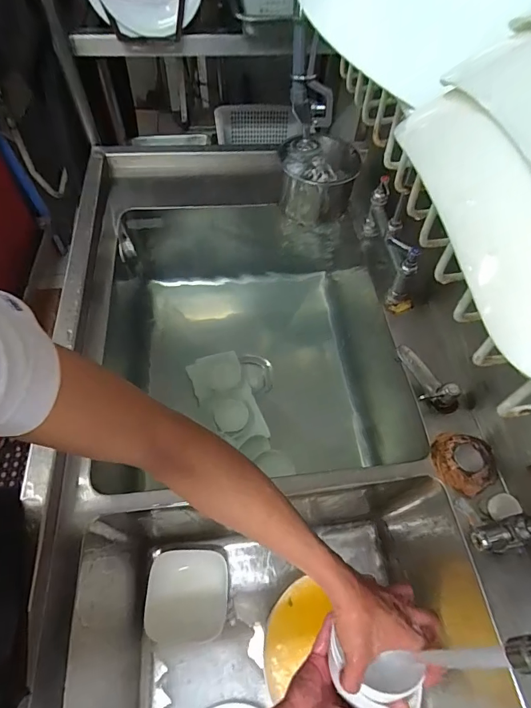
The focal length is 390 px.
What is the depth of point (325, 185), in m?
0.809
